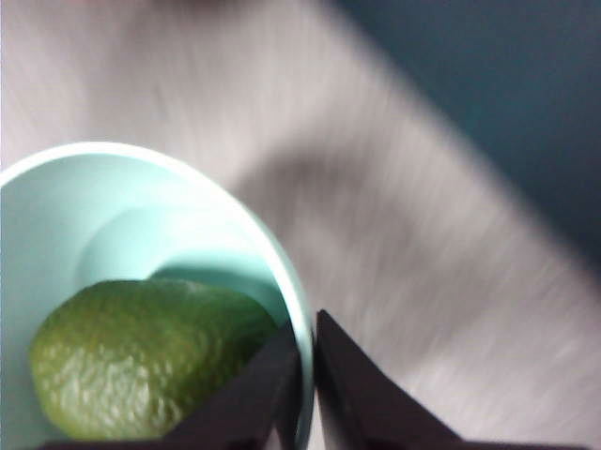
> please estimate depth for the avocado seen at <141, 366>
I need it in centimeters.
11.3 centimeters, roughly.
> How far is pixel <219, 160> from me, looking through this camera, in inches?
Roughly 8.1 inches from the viewpoint.
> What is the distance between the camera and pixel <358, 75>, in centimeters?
Roughly 19.3 centimeters from the viewpoint.
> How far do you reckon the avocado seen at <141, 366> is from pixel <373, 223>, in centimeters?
Best guess: 11.5 centimeters.
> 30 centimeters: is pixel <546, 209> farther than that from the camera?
No
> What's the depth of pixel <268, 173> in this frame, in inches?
Looks like 7.9 inches.
